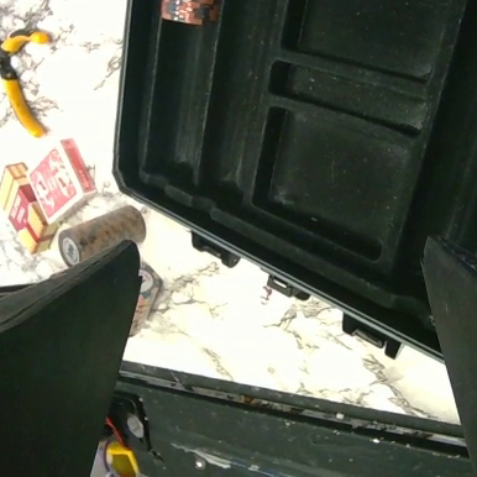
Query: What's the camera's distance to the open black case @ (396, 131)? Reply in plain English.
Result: I'd estimate 26.5 cm.
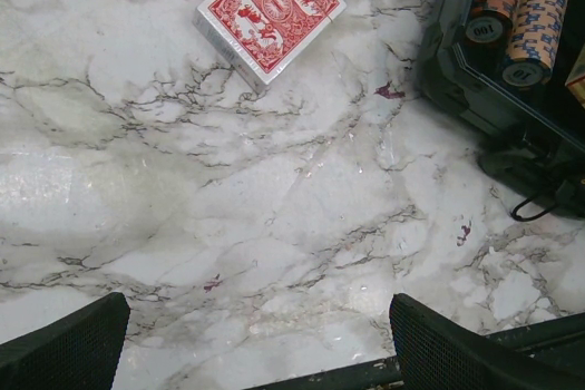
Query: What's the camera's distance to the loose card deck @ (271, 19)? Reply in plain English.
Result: I'd estimate 28.9 cm.
